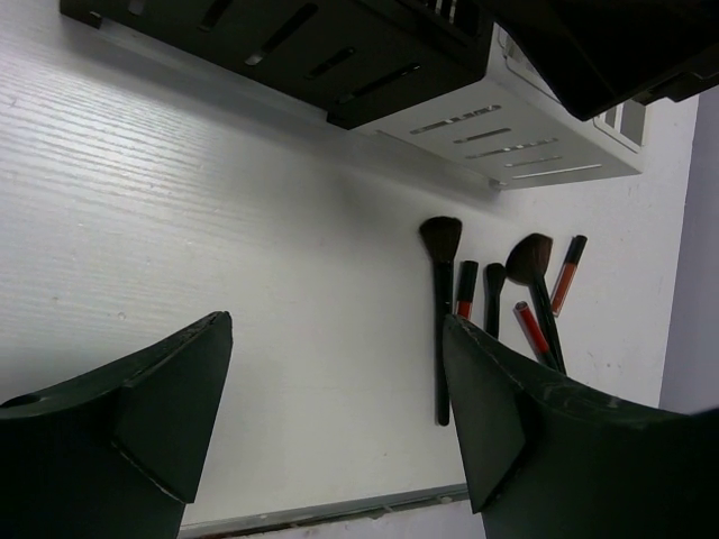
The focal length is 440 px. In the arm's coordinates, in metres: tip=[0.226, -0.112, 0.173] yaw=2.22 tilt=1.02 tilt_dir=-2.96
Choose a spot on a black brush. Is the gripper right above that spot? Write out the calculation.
Black brush: pixel (440, 233)
Going straight down, the gripper lands at: (194, 294)
Offset right in the image ≈ 0.205 m
Offset up in the image ≈ 0.047 m
Image right, in the arm's axes = (cos(yaw), sin(yaw)) = (cos(2.22), sin(2.22)) = (-0.605, 0.797)
Image up, in the arm's axes = (-sin(yaw), cos(yaw)) = (-0.797, -0.605)
Move = offset right × image right + offset up × image up = 0.205 × (-0.605, 0.797) + 0.047 × (-0.797, -0.605) = (-0.161, 0.135) m
Target = tip + move = (0.226, -0.112) + (-0.161, 0.135) = (0.065, 0.023) m
Length of the move = √((-0.161)² + 0.135²) = 0.210 m
Lined up (within 0.02 m)? 0.210 ≥ 0.02, so no
